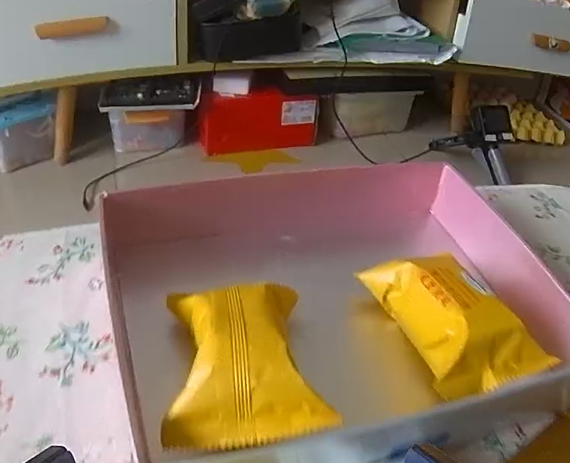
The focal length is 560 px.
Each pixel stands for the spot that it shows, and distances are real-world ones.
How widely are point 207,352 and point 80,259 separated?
0.526 ft

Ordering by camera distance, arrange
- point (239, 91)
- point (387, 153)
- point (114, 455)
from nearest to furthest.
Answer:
1. point (114, 455)
2. point (239, 91)
3. point (387, 153)

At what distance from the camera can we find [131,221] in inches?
13.39

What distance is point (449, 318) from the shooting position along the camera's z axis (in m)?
0.270

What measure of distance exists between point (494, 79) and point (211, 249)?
4.037 feet

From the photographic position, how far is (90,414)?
25.7 centimetres

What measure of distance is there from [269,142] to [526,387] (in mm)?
910

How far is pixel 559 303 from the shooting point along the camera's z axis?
30.1cm

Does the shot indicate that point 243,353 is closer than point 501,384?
Yes

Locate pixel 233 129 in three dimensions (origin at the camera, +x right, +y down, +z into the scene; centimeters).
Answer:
(-9.7, -19.8, 105.9)

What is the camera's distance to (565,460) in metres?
0.238

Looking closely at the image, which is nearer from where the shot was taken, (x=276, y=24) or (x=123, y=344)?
(x=123, y=344)

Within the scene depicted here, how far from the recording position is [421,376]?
0.294 meters

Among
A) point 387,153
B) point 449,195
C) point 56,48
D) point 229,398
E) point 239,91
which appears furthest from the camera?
point 387,153

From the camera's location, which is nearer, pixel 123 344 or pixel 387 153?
pixel 123 344

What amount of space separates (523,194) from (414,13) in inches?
30.76

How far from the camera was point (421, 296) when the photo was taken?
0.289m

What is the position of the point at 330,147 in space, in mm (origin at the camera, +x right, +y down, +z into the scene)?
(92, -171, 1129)

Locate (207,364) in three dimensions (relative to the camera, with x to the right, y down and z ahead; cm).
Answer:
(-3.2, 5.4, 22.3)

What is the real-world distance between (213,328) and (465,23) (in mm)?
990

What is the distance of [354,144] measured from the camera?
1.083m

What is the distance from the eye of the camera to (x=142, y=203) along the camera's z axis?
0.336 m

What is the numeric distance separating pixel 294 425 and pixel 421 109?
119.6 centimetres
